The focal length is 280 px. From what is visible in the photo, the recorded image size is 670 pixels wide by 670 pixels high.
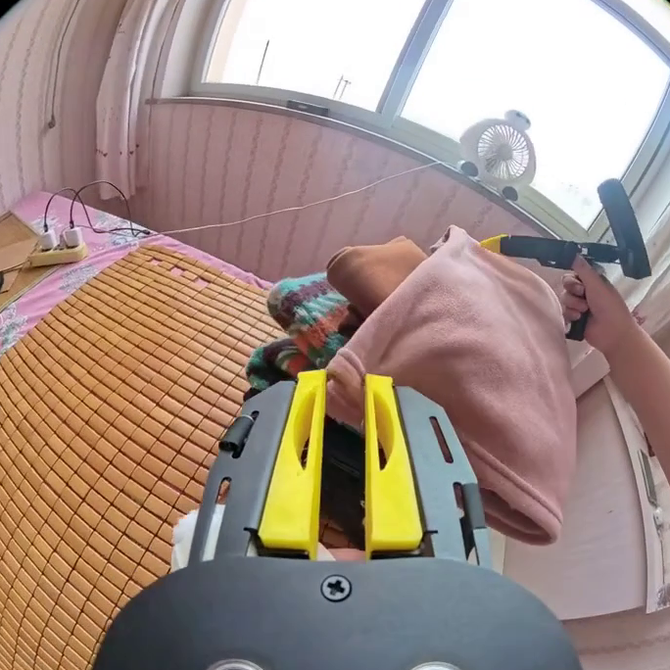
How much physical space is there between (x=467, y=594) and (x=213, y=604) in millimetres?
52

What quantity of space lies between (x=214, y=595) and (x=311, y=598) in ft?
0.067

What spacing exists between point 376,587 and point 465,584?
0.063 ft

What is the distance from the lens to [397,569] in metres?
0.042

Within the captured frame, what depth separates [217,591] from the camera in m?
0.037

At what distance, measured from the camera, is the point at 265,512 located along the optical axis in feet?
0.199

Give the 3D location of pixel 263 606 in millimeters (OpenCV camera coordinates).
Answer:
(-15, 51, 35)

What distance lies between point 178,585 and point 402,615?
0.047m

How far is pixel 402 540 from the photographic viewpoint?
54 mm

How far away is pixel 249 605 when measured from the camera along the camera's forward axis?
3.5 cm

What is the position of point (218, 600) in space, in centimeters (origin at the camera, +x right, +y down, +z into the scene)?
(-2.4, 5.1, 3.5)

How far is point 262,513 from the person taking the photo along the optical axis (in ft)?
0.198

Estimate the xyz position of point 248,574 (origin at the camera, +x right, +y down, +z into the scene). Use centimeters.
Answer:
(-1.9, 4.8, 4.1)

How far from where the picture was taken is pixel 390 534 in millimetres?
55

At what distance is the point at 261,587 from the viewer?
39mm

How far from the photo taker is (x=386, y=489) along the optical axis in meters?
0.067
